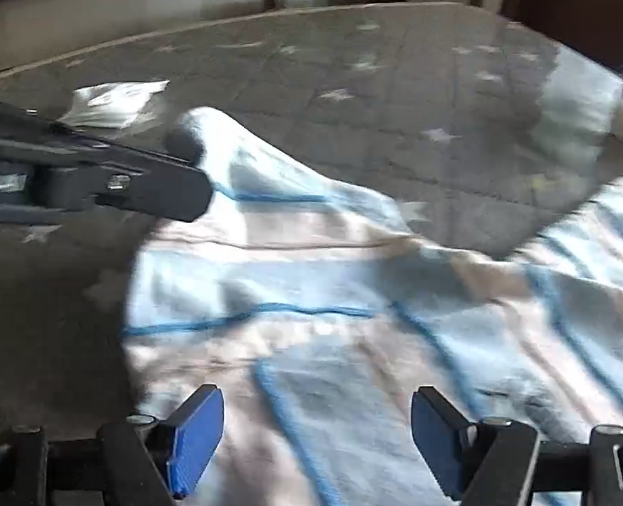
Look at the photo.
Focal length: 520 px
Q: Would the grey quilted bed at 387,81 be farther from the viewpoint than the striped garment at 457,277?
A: yes
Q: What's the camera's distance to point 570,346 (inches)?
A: 8.4 inches
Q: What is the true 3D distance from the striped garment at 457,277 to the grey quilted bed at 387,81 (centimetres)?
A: 24.6 centimetres
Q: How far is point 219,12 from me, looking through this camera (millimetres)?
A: 2988 millimetres
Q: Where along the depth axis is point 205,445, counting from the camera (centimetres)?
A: 11.0 centimetres
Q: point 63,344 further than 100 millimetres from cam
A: yes
